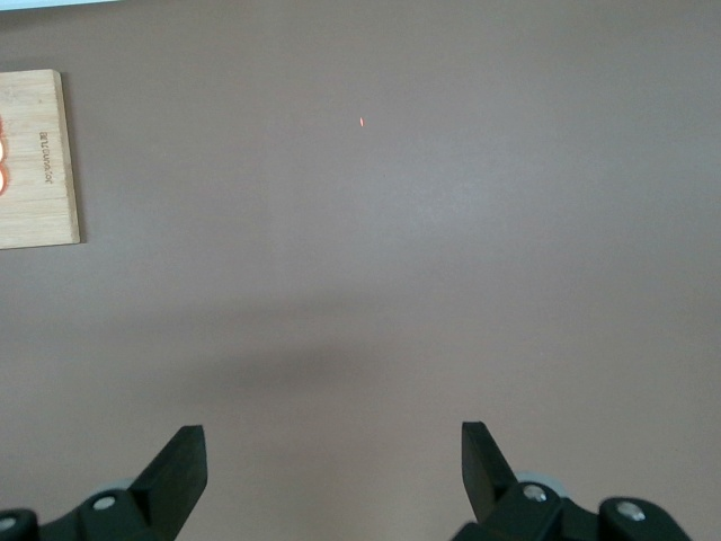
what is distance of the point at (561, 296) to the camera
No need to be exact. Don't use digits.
Six hundred six millimetres

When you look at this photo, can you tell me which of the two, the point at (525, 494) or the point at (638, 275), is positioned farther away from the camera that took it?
The point at (638, 275)

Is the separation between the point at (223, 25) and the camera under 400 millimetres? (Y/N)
N

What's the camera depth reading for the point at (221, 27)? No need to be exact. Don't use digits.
Five hundred eighty-two millimetres

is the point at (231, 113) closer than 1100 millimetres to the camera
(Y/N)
Y

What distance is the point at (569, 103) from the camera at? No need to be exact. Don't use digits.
Five hundred eighty-one millimetres

